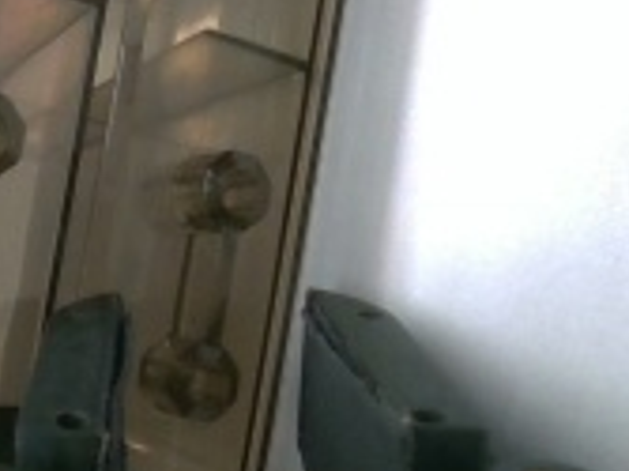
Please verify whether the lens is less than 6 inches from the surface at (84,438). Yes
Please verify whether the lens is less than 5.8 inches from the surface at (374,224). Yes
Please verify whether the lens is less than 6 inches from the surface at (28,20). Yes
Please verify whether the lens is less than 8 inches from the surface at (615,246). Yes
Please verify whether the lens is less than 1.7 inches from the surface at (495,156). No
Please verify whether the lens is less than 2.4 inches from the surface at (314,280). No
